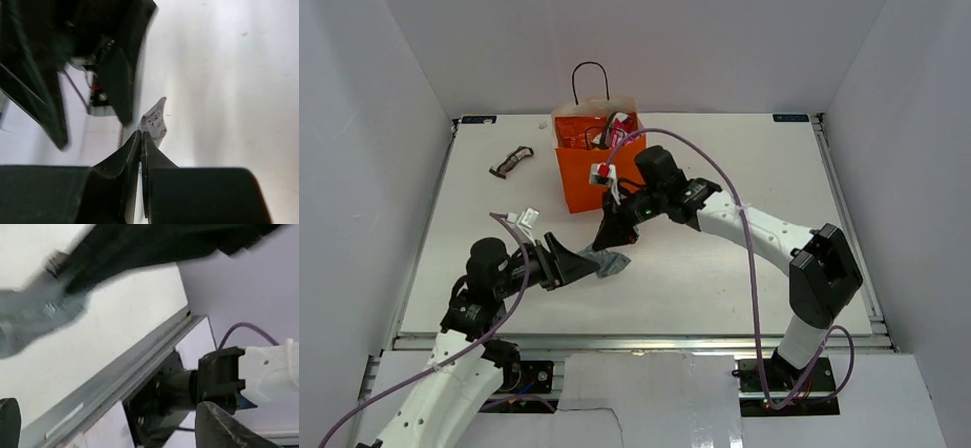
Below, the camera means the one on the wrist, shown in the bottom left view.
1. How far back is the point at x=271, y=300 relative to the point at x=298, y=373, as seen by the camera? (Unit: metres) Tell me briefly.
Estimated 0.320 m.
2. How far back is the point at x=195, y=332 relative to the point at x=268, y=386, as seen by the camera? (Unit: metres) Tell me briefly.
Estimated 0.290 m.
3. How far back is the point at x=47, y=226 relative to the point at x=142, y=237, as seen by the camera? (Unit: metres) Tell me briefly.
Estimated 0.324 m.
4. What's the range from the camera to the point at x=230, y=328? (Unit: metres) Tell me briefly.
Roughly 0.843 m from the viewpoint.
